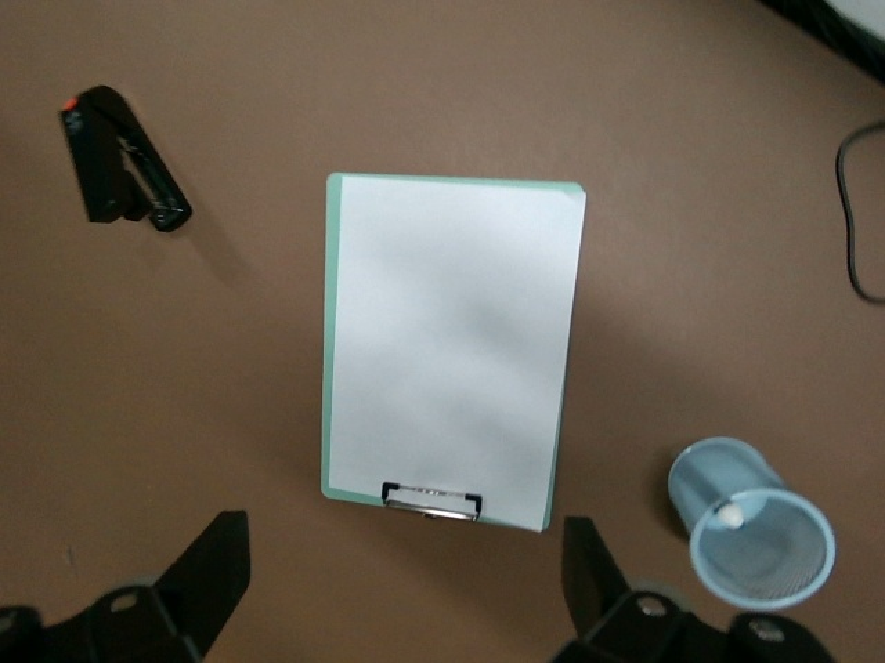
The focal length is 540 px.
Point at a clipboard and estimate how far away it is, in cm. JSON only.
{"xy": [452, 270], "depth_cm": 46.5}
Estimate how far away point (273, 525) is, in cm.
54.7
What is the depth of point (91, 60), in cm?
49.8
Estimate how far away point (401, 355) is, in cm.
48.7
